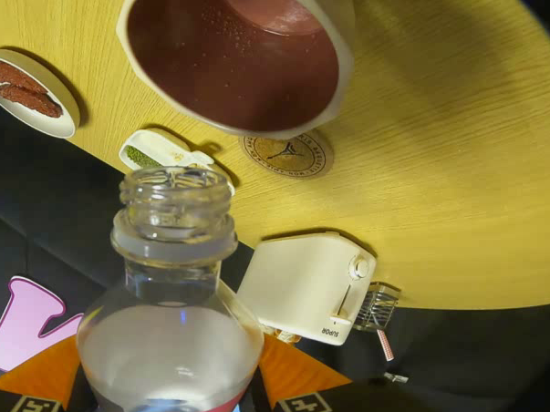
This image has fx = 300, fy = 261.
- How much farther from the viewer is the point at (399,296) than the point at (137,148) in centimetres? Return JSON.
- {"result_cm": 28.7}
- How much farther from the viewer is the point at (234,158) than the point at (173,262) in centimetres? Return JSON.
- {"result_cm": 28.2}
- How much farther from the viewer is the point at (269,229) than the point at (283,386) in centimetres? Return JSON.
- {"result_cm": 48.3}
- Tell me the distance between the point at (173,262) and the point at (137,148). (in centimetres) Return JSON.
- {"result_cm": 35.1}
- Is the point at (92,108) more than 70 cm from where the picture was taken? Return JSON.
- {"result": false}
